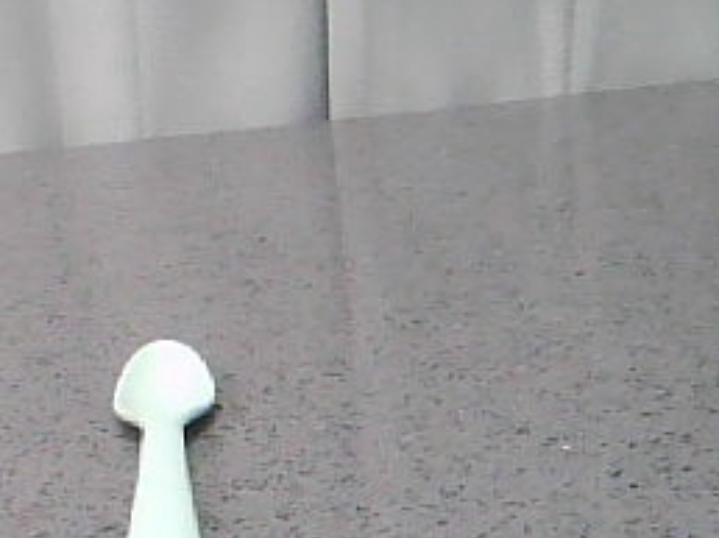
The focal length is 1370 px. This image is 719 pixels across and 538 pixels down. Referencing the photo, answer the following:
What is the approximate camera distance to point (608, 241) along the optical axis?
1.862ft

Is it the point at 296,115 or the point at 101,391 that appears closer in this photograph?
the point at 101,391

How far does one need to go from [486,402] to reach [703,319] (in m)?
0.096

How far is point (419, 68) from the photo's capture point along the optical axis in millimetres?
782

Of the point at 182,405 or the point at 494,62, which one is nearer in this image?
the point at 182,405

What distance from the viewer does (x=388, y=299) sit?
0.520 m

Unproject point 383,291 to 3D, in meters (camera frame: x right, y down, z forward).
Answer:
(0.009, 0.009, 0.530)

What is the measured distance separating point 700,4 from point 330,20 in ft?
0.668

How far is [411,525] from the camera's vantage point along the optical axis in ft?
1.201

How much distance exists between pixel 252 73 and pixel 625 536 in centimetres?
46.6

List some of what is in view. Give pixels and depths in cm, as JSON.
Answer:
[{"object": "small mint-green plastic spoon", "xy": [165, 466], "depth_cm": 38.2}]

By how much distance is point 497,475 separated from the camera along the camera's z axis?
39.1cm

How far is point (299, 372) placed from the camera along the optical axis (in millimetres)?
462

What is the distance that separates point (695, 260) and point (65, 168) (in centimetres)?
33.5

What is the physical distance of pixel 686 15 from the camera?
0.797m

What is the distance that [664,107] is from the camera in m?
0.751

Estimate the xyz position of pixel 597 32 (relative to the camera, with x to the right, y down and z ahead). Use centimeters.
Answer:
(12.8, -12.9, 78.8)
